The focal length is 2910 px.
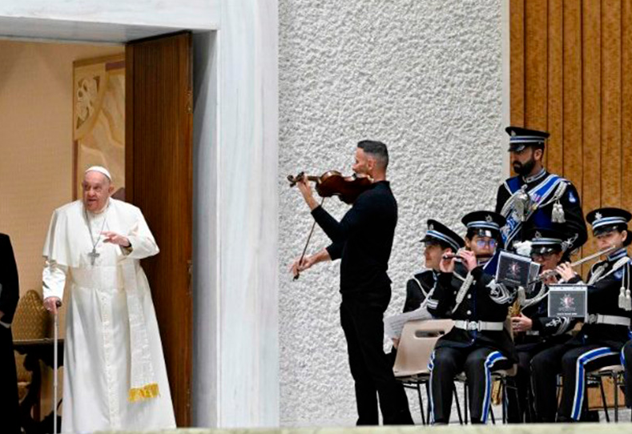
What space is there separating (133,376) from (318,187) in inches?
92.2

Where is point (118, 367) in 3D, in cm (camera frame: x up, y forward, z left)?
(-95, 1828, 124)

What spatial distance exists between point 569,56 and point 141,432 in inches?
753

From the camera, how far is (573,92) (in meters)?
23.0

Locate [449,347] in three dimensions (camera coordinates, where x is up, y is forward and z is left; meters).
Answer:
(-0.76, 16.81, -0.77)

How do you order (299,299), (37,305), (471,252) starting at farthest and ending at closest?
(37,305), (299,299), (471,252)

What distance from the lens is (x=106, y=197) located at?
1839 cm

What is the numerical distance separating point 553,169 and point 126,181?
4443 mm

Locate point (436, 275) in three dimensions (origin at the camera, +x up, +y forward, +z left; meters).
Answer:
(-0.37, 18.34, -0.76)

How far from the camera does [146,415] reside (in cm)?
1831

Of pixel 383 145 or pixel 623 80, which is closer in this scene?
pixel 383 145

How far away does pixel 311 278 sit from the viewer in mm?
20266

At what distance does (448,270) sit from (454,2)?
4883 millimetres

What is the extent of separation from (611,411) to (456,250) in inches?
120

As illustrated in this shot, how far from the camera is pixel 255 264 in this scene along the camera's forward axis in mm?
19360

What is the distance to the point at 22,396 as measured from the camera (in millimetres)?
23517

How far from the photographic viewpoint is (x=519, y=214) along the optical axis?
1861 centimetres

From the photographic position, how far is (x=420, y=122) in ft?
69.7

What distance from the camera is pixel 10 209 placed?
86.3 feet

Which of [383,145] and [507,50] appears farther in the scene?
[507,50]

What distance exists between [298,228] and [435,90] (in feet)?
6.32

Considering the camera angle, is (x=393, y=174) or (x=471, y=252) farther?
(x=393, y=174)

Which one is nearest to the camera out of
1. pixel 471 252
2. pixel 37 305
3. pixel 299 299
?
pixel 471 252
